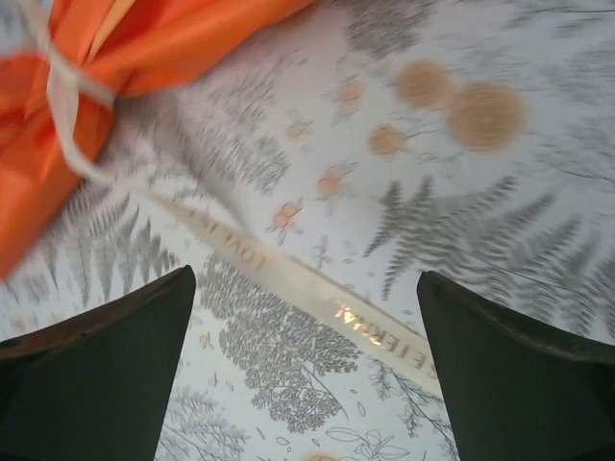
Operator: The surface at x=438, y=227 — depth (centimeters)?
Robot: Approximately 22.0 centimeters.
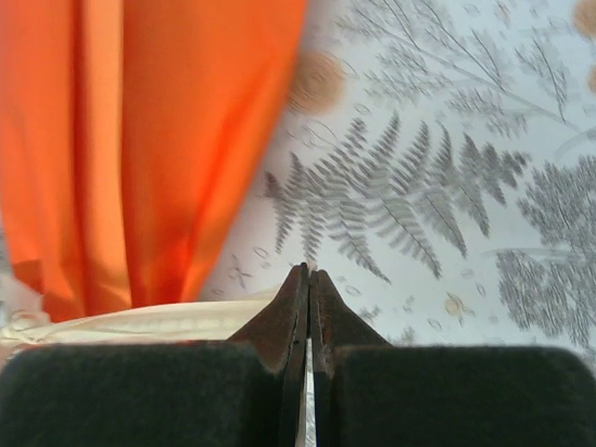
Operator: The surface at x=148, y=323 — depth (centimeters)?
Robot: Approximately 18.6 centimeters.
